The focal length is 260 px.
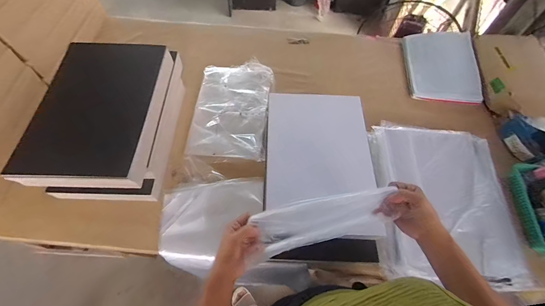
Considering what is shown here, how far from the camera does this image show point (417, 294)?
0.934ft

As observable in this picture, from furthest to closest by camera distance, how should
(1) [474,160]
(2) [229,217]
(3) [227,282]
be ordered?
1. (1) [474,160]
2. (2) [229,217]
3. (3) [227,282]

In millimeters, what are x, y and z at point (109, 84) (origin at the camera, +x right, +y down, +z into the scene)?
(-451, -190, 732)

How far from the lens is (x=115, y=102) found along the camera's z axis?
2.445 feet

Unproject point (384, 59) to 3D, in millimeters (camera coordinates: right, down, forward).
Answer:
(405, -340, 961)

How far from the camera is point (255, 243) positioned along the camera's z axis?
0.46m

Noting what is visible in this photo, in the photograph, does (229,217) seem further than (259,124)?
No

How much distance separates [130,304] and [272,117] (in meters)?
1.35

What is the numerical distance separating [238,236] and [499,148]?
88.6cm

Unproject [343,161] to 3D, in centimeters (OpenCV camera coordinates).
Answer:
(21.3, 2.4, 79.8)

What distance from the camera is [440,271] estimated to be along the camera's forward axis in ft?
1.46

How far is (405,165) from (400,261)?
0.27m

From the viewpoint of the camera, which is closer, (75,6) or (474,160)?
(474,160)

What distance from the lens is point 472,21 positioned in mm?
1459

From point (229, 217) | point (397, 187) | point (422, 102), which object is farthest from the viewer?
point (422, 102)

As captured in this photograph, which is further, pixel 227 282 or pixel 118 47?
pixel 118 47

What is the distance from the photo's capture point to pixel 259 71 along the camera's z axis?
885mm

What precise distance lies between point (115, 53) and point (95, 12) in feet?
1.47

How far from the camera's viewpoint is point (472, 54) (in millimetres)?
941

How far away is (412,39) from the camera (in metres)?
0.99

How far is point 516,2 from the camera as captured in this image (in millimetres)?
1055

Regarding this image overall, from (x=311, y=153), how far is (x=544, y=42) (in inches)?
42.09

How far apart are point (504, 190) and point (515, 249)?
160 millimetres
